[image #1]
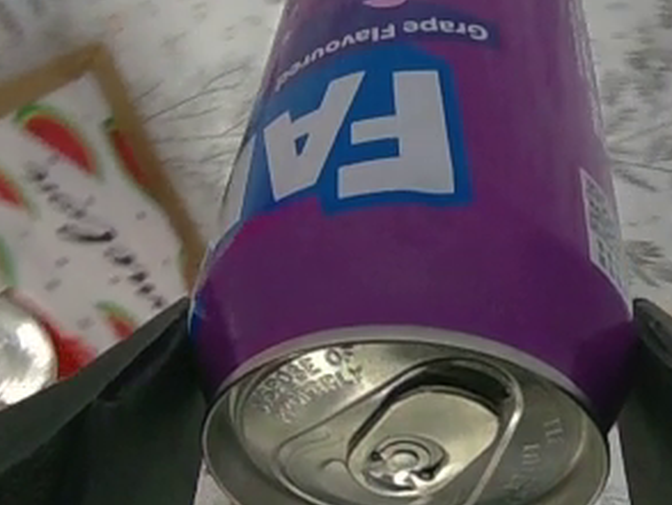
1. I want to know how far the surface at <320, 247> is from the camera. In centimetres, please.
about 11 centimetres
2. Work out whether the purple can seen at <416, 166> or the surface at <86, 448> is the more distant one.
the purple can seen at <416, 166>
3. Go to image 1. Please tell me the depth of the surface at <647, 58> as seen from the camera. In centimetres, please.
about 37 centimetres
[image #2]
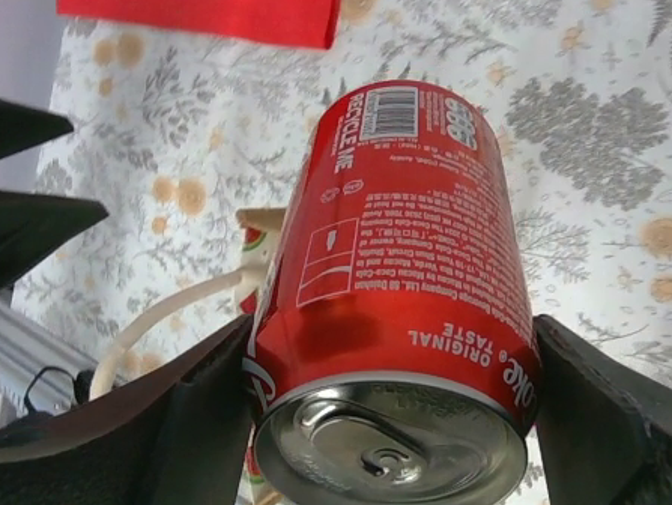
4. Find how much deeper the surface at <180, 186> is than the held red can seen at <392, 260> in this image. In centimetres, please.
about 53 centimetres
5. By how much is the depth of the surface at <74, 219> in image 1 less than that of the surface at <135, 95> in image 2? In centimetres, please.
31 centimetres
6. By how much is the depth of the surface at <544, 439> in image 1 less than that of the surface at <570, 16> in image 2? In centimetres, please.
31 centimetres
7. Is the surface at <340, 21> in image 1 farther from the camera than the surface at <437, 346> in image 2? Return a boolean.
true
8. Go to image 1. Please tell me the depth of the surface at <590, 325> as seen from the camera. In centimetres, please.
about 11 centimetres
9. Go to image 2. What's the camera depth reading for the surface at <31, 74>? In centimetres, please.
about 76 centimetres
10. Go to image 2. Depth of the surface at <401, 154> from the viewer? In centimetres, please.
about 14 centimetres
